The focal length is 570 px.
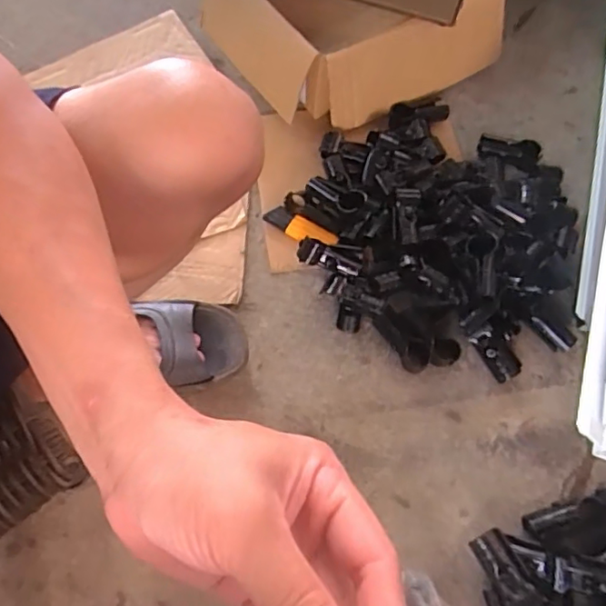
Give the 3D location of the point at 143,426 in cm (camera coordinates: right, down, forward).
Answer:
(-7.1, 5.3, 25.5)

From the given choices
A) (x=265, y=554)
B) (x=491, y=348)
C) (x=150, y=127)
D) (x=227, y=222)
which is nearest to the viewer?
(x=265, y=554)

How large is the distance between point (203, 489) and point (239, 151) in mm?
219

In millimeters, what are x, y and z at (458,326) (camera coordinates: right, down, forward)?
(193, 25, 750)

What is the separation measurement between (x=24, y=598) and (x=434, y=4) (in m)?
0.862

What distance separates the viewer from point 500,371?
28.54 inches

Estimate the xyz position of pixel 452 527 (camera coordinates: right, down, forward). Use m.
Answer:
(0.161, 0.240, 0.688)

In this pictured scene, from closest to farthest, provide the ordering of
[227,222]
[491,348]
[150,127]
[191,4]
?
[150,127]
[491,348]
[227,222]
[191,4]

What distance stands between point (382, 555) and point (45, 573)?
1.768ft

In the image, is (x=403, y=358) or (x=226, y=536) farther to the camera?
(x=403, y=358)

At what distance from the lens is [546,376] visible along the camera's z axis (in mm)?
749

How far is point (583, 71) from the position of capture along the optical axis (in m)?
0.906

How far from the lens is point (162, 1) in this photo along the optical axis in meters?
0.923

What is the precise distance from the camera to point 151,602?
637 millimetres

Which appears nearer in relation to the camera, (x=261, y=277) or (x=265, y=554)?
(x=265, y=554)

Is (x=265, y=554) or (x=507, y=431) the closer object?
(x=265, y=554)

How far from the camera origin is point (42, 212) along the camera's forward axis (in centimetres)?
28.9

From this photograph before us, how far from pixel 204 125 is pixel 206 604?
1.650ft

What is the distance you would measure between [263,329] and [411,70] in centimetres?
42.2

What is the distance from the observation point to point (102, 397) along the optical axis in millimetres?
263

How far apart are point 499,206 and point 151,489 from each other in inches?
24.85

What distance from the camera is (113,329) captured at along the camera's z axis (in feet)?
0.912

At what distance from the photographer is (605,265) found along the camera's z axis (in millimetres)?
633
